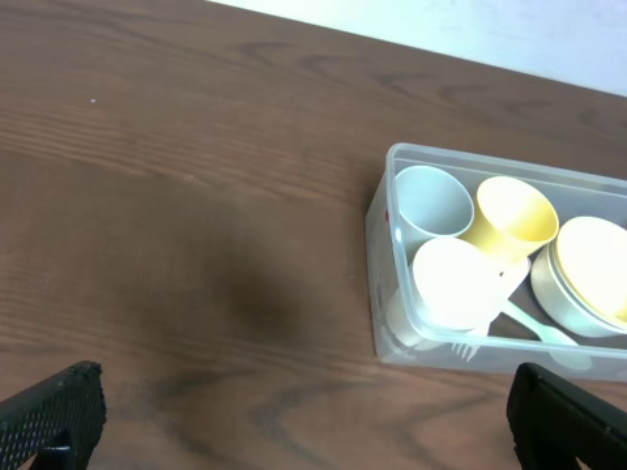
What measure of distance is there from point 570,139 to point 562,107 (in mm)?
74

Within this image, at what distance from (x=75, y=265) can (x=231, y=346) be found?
0.15 metres

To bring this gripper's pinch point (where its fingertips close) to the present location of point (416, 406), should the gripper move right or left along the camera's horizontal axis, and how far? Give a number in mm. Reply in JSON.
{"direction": "right", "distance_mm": 89}

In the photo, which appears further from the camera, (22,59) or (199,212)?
(22,59)

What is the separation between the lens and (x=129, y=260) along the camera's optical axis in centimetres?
37.4

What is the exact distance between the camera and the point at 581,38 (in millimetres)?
641

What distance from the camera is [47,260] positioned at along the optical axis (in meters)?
0.36

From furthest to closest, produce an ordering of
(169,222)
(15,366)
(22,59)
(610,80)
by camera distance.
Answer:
(610,80) > (22,59) > (169,222) > (15,366)

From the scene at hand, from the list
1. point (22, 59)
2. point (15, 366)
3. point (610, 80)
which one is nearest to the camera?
point (15, 366)

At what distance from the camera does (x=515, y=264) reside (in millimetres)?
420

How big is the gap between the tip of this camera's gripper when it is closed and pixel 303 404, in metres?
0.27

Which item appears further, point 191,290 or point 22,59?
point 22,59

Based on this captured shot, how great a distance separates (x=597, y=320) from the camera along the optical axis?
1.272ft

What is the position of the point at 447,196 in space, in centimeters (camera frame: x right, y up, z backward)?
(12.3, 3.5, -39.5)

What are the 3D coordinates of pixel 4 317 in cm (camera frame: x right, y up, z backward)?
(-24.1, -6.5, -32.3)

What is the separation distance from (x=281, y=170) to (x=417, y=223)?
15.7 centimetres

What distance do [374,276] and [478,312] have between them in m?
0.10

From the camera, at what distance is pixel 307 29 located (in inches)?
24.88

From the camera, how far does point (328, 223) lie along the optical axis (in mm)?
445

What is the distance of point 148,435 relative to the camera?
0.30 m

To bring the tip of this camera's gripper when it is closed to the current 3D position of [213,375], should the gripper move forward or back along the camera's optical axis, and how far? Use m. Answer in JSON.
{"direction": "forward", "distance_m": 0.242}

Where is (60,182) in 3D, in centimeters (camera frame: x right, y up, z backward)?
(-24.2, 5.1, -40.0)

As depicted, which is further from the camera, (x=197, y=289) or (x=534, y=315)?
(x=534, y=315)

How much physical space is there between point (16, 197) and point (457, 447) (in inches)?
17.47

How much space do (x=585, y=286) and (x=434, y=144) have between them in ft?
0.81

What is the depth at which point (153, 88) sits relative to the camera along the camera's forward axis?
0.50m

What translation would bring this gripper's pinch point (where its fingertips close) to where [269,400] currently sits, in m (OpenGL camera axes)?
(-0.032, -0.097, -0.241)
